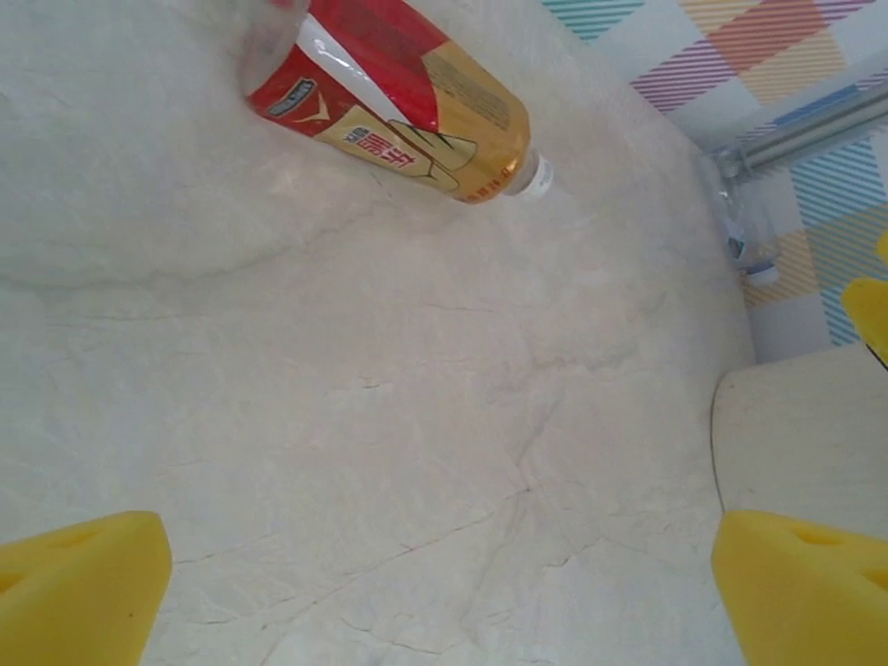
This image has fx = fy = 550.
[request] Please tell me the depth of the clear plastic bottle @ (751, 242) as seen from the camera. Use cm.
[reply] 73.3 cm.
